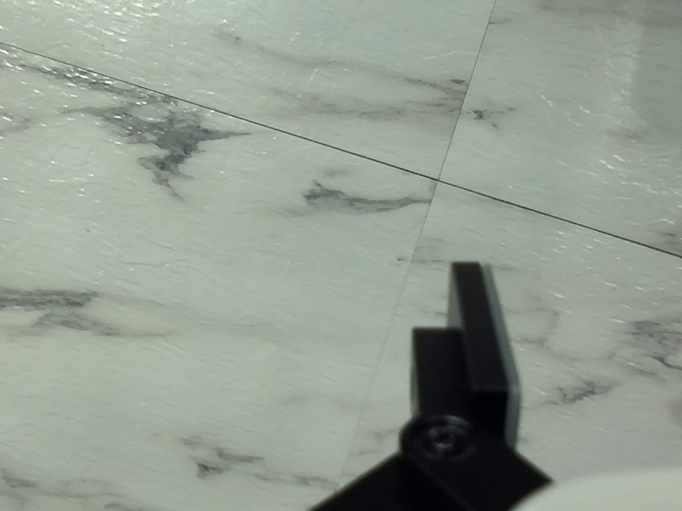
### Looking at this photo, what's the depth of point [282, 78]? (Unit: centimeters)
Estimated at 45.0 cm.

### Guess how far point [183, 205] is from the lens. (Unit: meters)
0.463 m, roughly.

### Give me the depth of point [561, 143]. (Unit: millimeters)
Roughly 444 mm.

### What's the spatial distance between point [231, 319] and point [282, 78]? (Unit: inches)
approx 5.5 in

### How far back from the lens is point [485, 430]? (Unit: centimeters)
It's roughly 10.9 cm from the lens.

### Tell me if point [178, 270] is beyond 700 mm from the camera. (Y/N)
N.

